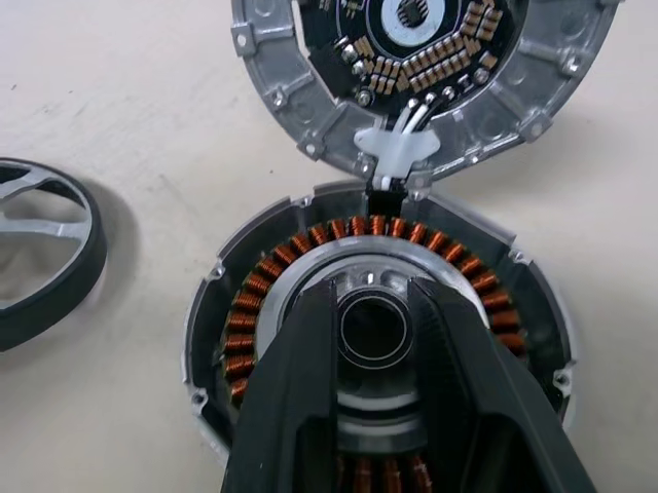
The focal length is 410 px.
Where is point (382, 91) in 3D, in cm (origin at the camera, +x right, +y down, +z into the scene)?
(1.7, -4.4, 11.7)

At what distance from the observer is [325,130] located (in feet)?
0.394

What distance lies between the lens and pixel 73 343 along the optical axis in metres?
0.131

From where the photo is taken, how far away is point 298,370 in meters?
0.067

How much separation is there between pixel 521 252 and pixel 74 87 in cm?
23.3

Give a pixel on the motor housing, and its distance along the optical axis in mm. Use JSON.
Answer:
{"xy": [374, 339], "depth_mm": 102}

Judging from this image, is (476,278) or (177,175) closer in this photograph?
(476,278)

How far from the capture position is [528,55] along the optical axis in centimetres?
10.3

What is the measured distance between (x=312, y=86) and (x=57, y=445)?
0.411 feet

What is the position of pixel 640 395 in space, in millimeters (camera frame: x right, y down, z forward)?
(88, 42, 113)

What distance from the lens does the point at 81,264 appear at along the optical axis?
0.130 metres

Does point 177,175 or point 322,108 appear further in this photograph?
point 177,175

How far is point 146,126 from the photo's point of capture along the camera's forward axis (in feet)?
0.634

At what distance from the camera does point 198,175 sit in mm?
172

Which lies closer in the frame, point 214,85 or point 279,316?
point 279,316

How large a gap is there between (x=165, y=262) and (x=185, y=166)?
4.9 centimetres

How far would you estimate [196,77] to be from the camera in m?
0.214
